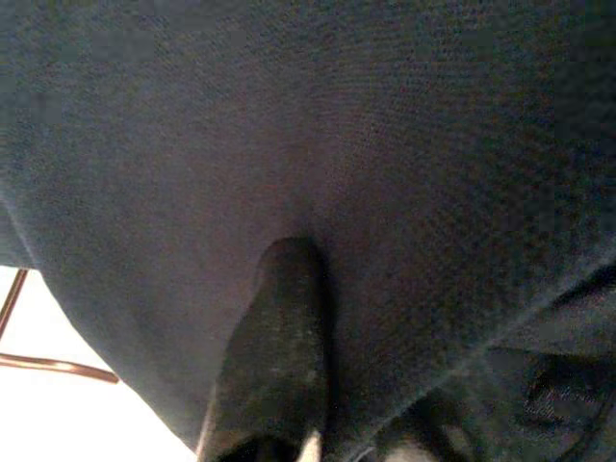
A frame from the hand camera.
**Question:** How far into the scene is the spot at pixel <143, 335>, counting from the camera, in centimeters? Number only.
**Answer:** 13.5

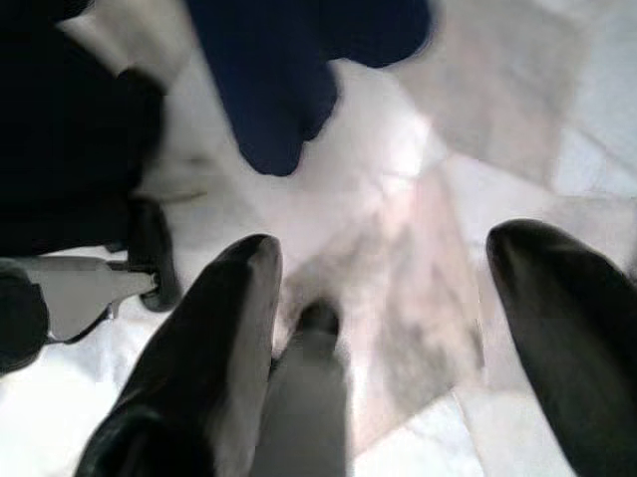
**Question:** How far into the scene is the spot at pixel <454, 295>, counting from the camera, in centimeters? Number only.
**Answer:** 63.9

